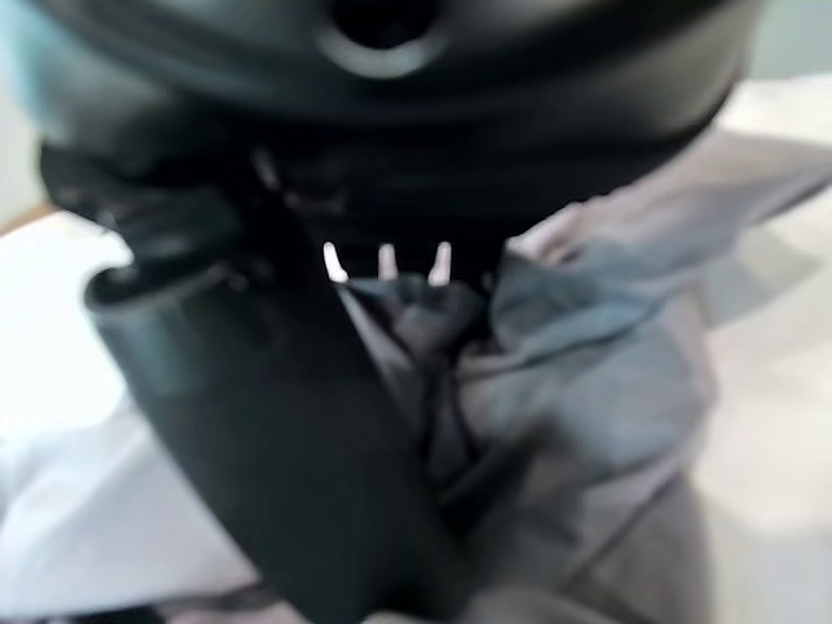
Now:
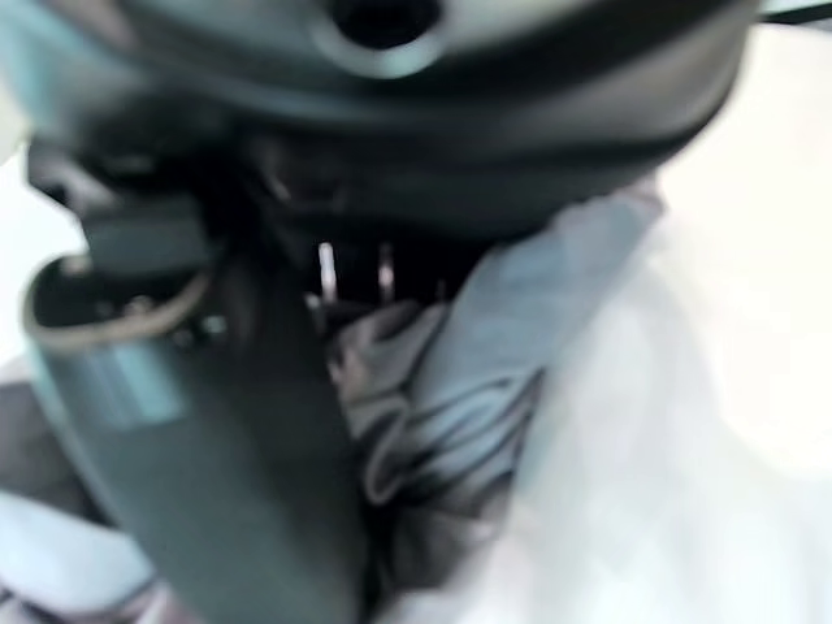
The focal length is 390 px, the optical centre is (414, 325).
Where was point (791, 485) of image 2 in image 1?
out of view
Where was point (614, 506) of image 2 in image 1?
out of view
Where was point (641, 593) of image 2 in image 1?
out of view
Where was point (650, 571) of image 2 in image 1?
out of view
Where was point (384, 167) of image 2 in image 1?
on the gripper
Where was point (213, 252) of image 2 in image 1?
on the gripper
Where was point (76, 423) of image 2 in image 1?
moved
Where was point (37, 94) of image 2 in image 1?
on the gripper
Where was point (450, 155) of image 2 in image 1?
on the gripper
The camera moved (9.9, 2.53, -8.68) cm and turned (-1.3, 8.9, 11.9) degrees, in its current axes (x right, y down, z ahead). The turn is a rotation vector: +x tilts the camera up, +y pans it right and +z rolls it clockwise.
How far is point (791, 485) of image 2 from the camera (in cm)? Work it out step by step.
Same point in image 1: out of view, so can't triangulate
Depth by eye ≈ 15.3 cm
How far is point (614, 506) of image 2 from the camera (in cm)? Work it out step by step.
Same point in image 1: out of view, so can't triangulate
Depth by eye ≈ 14.9 cm
